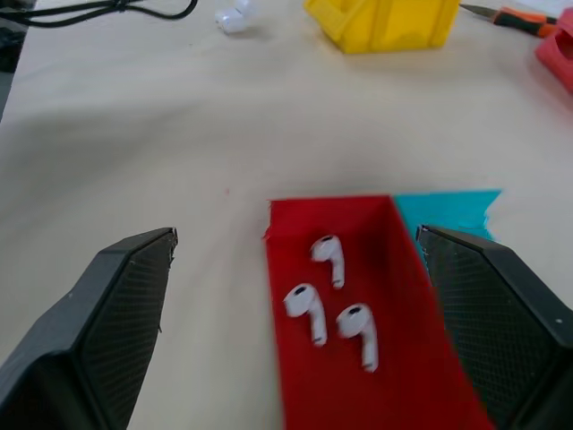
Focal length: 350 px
> Now determine: the surface at (260, 52) or the surface at (387, 238), which is farther from the camera?
the surface at (260, 52)
> Now determine: the surface at (320, 279) or the surface at (560, 39), which is farther from the camera?
the surface at (560, 39)
> Now determine: the surface at (330, 60) or the surface at (235, 236), which is farther from the camera?
the surface at (330, 60)
> Determine whether the surface at (223, 64) is positioned at a distance of less than 60 cm from the camera. Yes or no?
yes
> what's the real distance the surface at (560, 39) to the surface at (260, 52)
(Unit: centimeters)
33.7 cm
